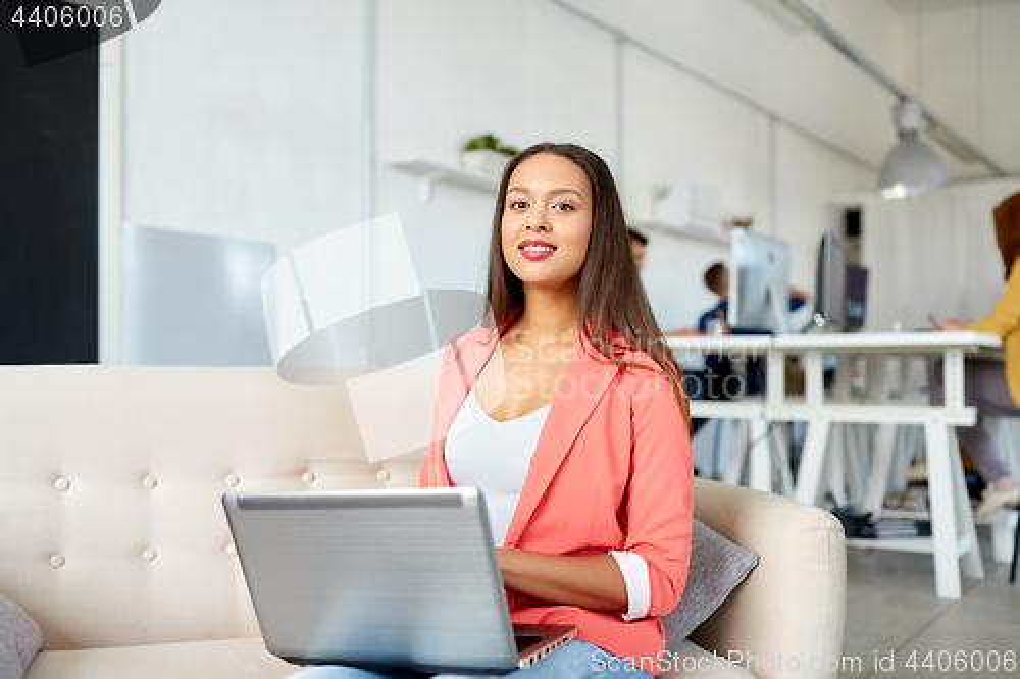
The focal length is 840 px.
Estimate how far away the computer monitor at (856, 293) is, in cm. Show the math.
Endpoints: (857, 264), (854, 331)
Actual span ≈ 34.7 cm
Span in pixels = √((857 − 854)² + (331 − 264)²) = 67 px
Distance from the camera = focal length × actual span / span in pixels = 840 × 34.7 / 67 = 435.0 cm
